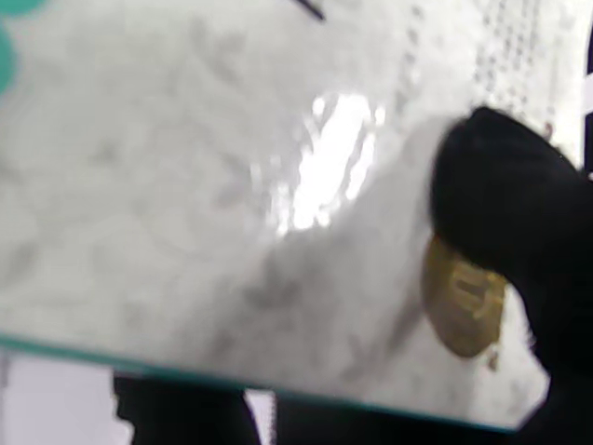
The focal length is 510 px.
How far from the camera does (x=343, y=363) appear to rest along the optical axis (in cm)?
9.0

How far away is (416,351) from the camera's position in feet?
0.314

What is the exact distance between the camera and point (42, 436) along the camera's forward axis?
13.4 centimetres

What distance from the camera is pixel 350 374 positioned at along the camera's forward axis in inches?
3.54

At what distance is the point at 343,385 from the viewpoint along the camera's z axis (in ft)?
0.292

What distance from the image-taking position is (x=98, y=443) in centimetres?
14.5

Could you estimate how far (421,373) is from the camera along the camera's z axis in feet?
0.312
